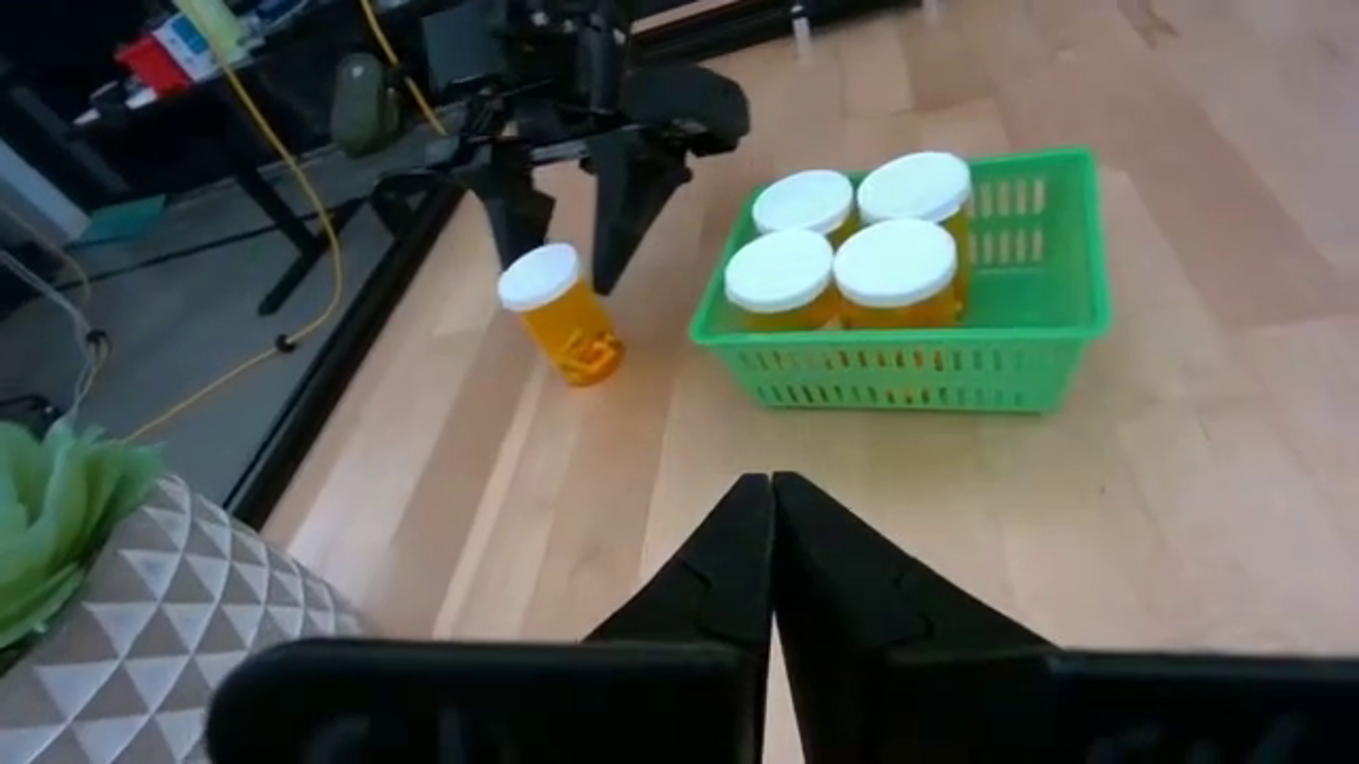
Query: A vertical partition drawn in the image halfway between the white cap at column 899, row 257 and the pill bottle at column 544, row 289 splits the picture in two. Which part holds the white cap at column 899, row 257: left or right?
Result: right
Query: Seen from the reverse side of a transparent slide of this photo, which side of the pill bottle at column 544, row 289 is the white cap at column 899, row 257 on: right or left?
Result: left
